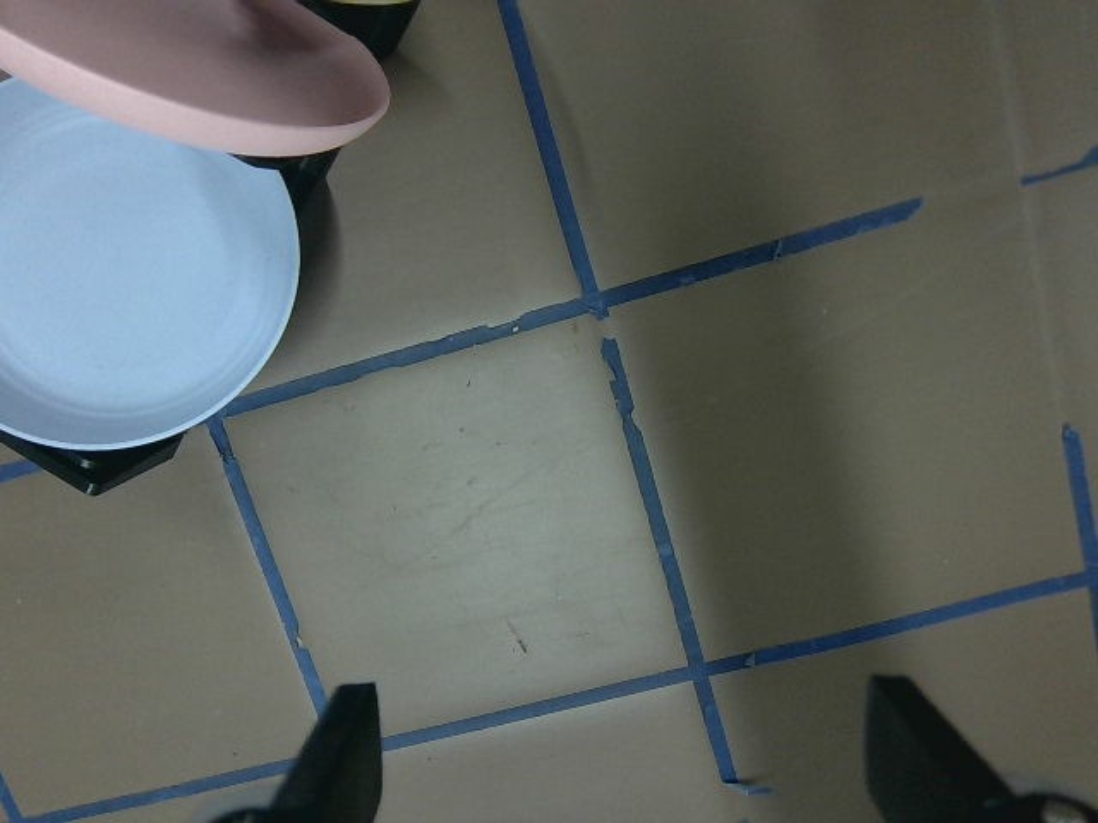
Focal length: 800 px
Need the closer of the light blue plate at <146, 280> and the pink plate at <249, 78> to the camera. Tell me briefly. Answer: the pink plate
